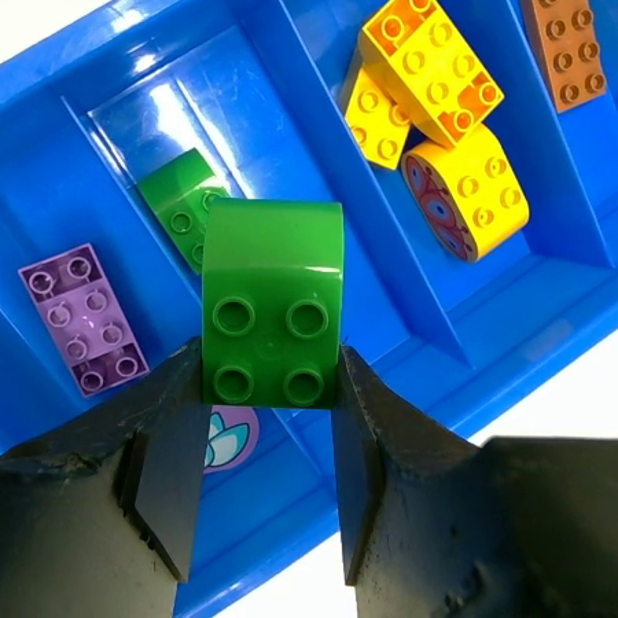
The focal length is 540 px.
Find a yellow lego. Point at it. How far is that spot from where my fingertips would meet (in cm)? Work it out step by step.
Where the fingertips would meet: pixel (270, 353), depth ≈ 14.9 cm
Yellow lego: pixel (467, 192), depth ≈ 24.0 cm
Forward = object depth − fingertip depth = 24.0 − 14.9 = 9.1 cm
Right of the fingertips ≈ 8.4 cm
Down from the fingertips ≈ -6.1 cm
Distance = √(forward² + right² + down²) = √(9.1² + 8.4² + (-6.1)²) = 13.8 cm
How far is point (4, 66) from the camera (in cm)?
15.4
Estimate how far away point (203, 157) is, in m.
0.245
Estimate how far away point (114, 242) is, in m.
0.244
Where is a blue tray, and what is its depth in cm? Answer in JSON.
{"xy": [220, 58], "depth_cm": 23.8}
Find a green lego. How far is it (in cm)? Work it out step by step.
Position in the image: (272, 253)
Edge pixels: (273, 201), (273, 407)
Span in the image = 407 − 201 = 206 px
Real span ≈ 4.9 cm
Depth = focal length × real span ÷ span in the image = 540 × 4.9 ÷ 206 = 12.8 cm
